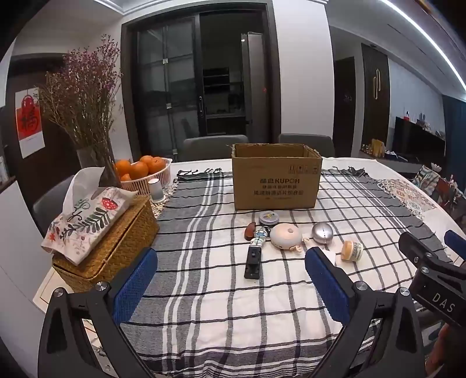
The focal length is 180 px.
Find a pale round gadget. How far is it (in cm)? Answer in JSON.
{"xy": [285, 236], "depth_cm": 35.0}
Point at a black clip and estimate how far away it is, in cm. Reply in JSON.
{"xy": [252, 261], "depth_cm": 28.9}
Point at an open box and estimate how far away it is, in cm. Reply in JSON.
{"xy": [277, 180], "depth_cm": 43.6}
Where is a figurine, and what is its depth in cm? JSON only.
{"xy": [260, 235], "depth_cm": 37.0}
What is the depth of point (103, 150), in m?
0.406
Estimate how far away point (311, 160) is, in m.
0.402
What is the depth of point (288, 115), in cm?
152.6
